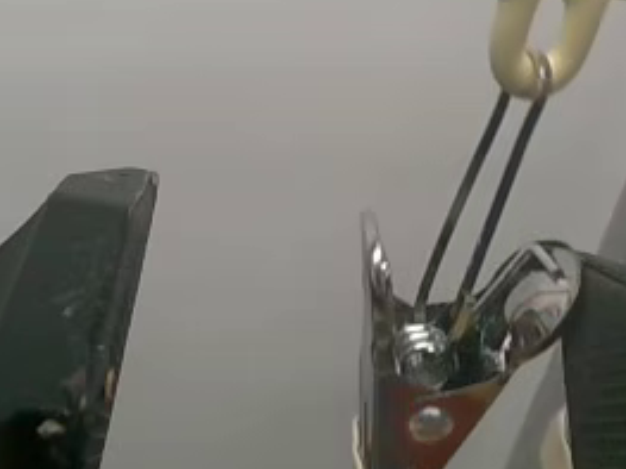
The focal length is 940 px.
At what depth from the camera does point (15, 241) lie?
0.260 feet

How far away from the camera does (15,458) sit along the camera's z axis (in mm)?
65

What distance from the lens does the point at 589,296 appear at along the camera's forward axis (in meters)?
0.095

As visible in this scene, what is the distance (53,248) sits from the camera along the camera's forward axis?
78 mm

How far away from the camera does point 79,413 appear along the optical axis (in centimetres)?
6.5

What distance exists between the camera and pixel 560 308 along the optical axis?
0.422 ft
